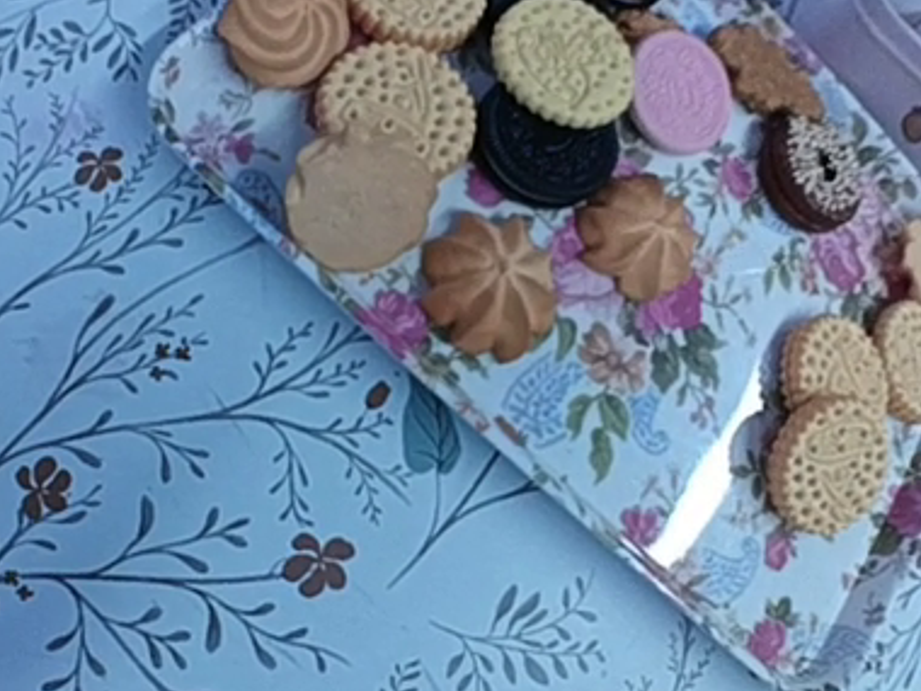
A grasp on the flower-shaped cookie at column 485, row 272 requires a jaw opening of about four centimetres.
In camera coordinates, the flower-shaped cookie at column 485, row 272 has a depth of twenty-three centimetres.
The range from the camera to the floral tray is twenty-five centimetres.
